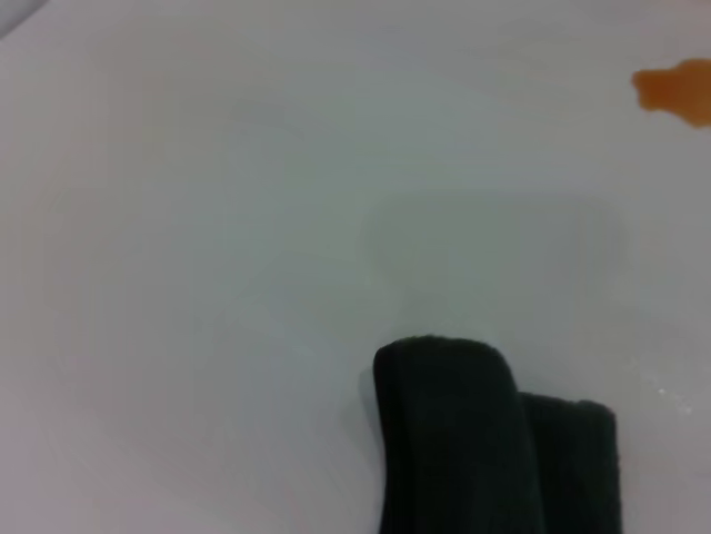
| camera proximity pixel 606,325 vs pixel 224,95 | pixel 606,325 |
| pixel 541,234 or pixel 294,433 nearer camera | pixel 294,433 |
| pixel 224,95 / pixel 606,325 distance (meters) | 0.203 |
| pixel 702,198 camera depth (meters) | 0.284 |
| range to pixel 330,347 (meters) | 0.249 |
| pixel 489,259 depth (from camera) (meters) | 0.270 |
